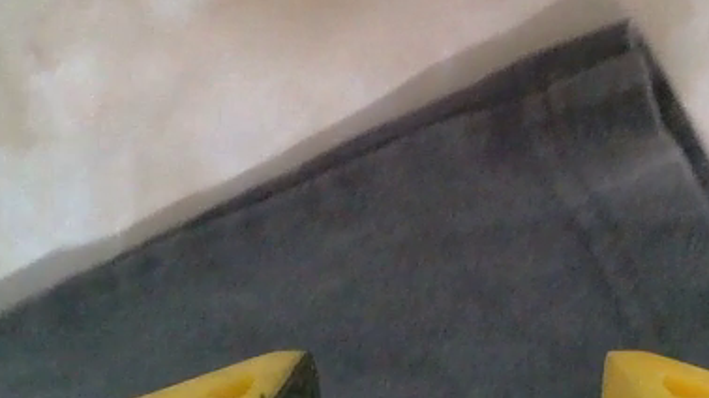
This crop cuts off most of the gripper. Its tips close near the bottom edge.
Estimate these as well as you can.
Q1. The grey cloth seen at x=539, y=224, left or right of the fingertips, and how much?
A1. Close to 1.6 cm to the right.

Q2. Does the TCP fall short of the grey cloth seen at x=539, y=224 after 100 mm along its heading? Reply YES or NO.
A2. NO

